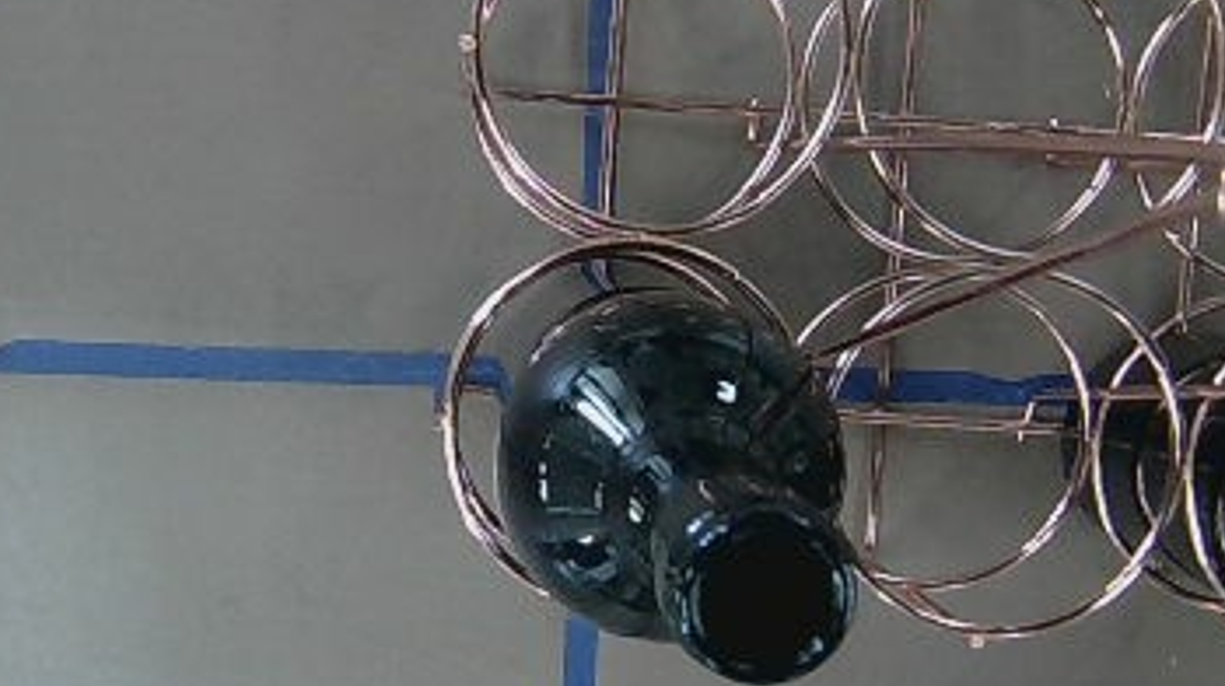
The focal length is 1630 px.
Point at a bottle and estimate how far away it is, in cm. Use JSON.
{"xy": [649, 400], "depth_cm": 32.0}
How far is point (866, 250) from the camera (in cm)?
48.3
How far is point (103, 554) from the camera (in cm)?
49.2
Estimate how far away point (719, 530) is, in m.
0.241
